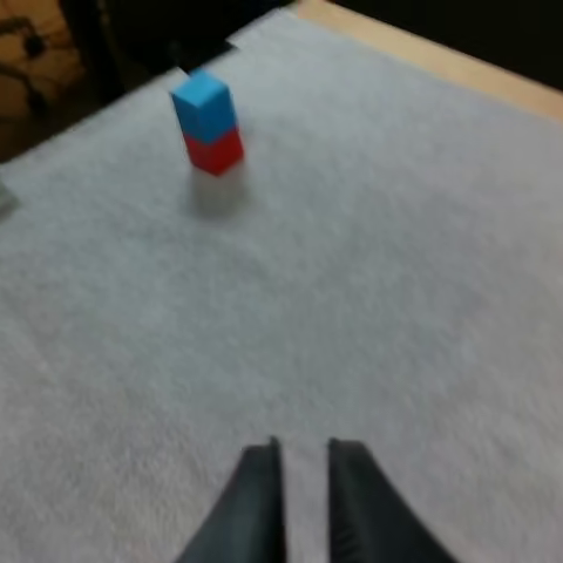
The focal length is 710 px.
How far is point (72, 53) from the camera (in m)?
2.372
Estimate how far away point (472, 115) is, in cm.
67.8
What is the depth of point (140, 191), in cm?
67.1
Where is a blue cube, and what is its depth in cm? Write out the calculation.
Location: (204, 108)
Edges: (194, 73), (214, 141)
Apparent span = √((214 − 194)² + (141 − 73)²) = 71 px
Real span ≈ 6.3 cm
Depth = focal length × real span ÷ apparent span = 710 × 6.3 ÷ 71 = 63.0 cm
